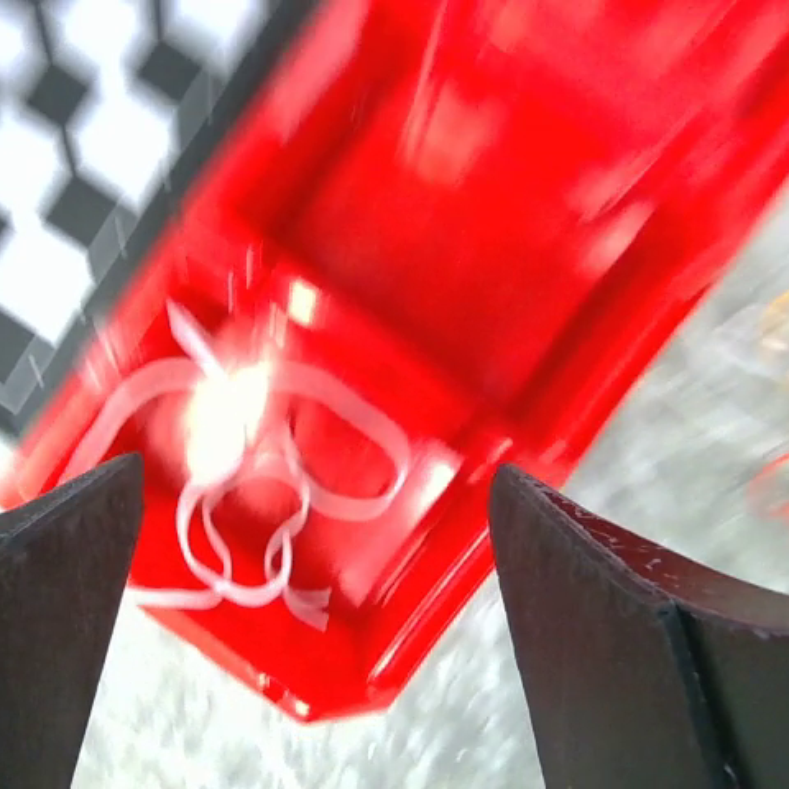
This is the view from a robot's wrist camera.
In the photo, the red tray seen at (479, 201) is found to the right of the gripper.
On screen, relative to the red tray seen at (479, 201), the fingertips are lower.
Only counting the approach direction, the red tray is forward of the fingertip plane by 17.9 cm.
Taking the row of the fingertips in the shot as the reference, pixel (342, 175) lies above it.
